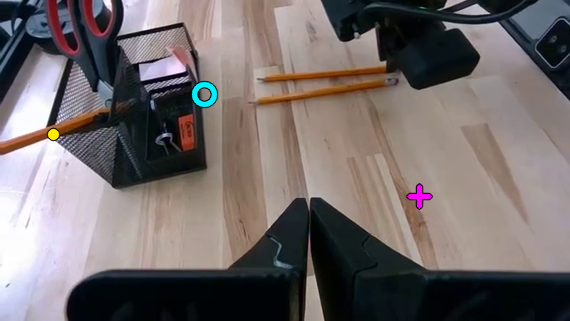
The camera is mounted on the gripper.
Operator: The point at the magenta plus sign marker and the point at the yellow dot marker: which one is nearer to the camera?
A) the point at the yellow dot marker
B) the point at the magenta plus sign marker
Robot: A) the point at the yellow dot marker
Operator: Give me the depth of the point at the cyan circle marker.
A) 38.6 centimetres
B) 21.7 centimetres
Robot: A) 38.6 centimetres
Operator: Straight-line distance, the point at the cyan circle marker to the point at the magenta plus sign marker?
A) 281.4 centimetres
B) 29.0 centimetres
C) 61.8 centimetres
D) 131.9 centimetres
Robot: B) 29.0 centimetres
